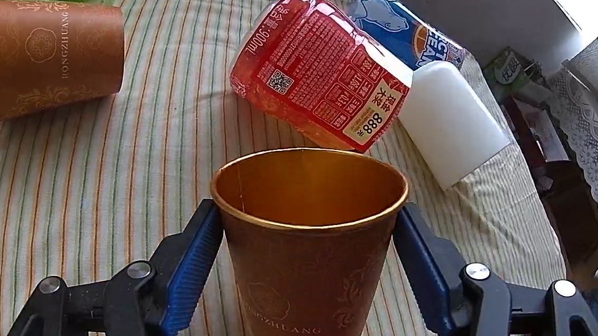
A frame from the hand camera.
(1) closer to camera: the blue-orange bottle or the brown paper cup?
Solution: The brown paper cup.
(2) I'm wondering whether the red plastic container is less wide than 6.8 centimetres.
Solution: Nope.
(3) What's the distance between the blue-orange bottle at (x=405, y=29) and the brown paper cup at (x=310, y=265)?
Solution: ~25.8 centimetres.
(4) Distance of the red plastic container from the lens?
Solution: ~17.3 centimetres.
